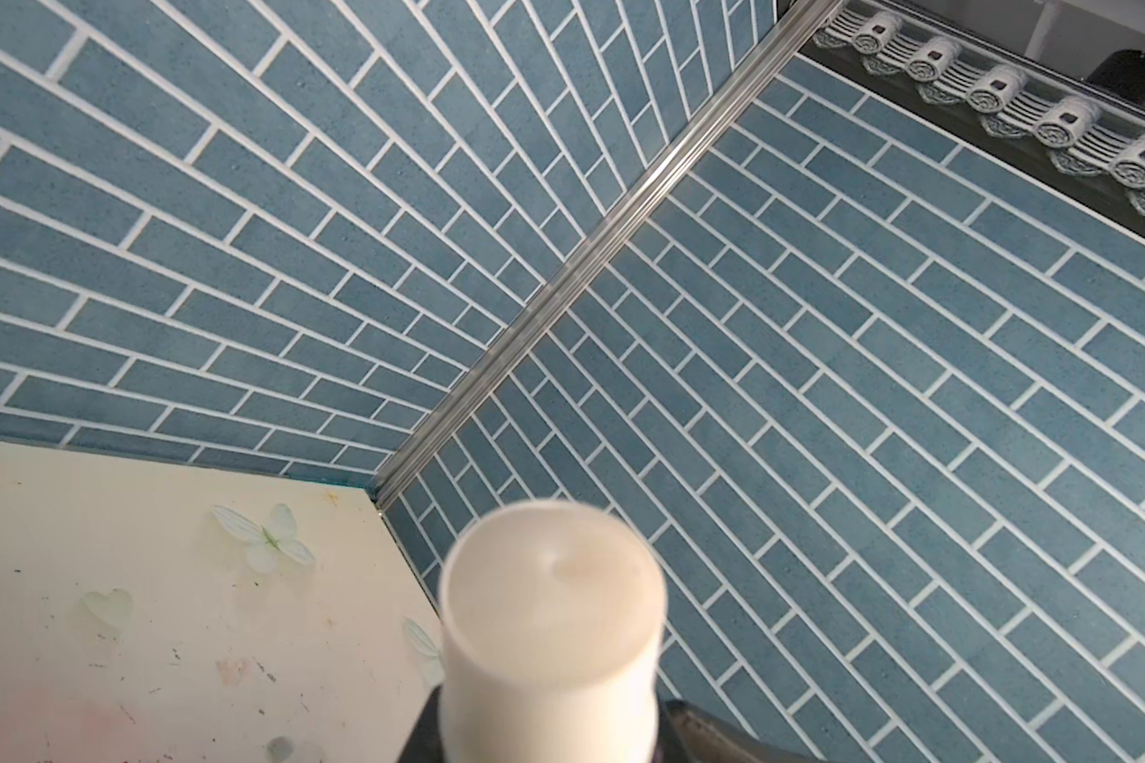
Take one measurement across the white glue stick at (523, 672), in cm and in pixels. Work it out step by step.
Physical size ≈ 2.2 cm
Edge pixels: (445, 672), (655, 672)
Size in pixels = 655 − 445 = 210 px
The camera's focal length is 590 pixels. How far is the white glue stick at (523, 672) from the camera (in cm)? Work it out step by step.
Depth = focal length × physical size / size in pixels = 590 × 2.2 / 210 = 6.2 cm
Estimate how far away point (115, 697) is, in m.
0.40
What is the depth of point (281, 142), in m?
0.48
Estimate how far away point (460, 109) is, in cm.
56.8
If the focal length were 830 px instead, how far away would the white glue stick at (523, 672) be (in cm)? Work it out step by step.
Depth = focal length × physical size / size in pixels = 830 × 2.2 / 210 = 8.7 cm
